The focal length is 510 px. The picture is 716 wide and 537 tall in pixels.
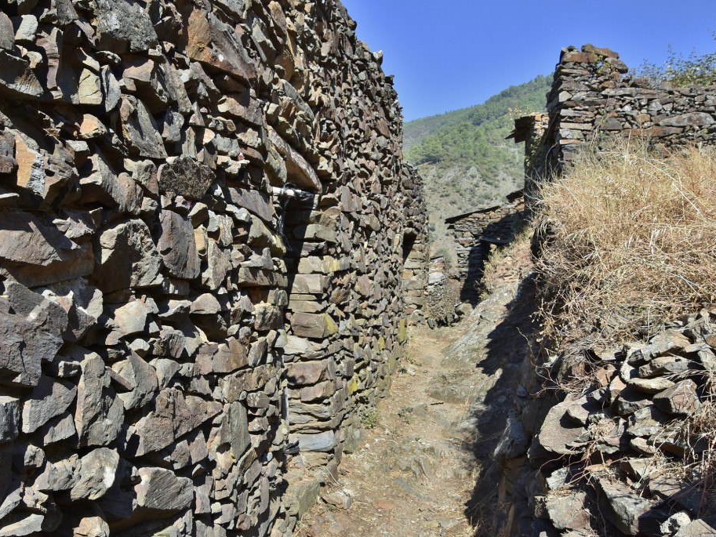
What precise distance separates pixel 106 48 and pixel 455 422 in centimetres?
544

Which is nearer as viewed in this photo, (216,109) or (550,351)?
(216,109)

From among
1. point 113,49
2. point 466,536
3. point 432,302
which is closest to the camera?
point 113,49

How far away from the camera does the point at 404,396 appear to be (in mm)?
6933

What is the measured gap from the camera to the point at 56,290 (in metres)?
1.62

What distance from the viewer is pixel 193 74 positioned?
2366mm

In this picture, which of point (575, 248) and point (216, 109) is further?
point (575, 248)

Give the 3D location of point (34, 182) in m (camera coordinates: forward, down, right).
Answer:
(1.47, -0.25, -0.95)

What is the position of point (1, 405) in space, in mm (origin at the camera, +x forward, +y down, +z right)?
(1346, 367, -955)

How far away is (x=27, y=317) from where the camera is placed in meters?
1.47

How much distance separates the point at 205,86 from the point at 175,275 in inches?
38.4

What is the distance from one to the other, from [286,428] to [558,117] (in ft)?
27.8

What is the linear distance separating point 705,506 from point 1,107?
2.81m

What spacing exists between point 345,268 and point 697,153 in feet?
13.3

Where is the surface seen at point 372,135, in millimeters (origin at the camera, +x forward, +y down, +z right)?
(6458, -1672, 184)

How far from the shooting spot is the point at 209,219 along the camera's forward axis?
2.51 m

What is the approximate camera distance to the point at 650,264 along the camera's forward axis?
373cm

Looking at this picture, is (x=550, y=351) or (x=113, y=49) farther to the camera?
(x=550, y=351)

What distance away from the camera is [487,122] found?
178 ft

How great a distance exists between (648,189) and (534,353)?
1.78 meters

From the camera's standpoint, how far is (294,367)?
4.38 meters

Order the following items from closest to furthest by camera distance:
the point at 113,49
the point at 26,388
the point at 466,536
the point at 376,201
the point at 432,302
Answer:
the point at 26,388, the point at 113,49, the point at 466,536, the point at 376,201, the point at 432,302

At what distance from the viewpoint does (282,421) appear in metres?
3.50
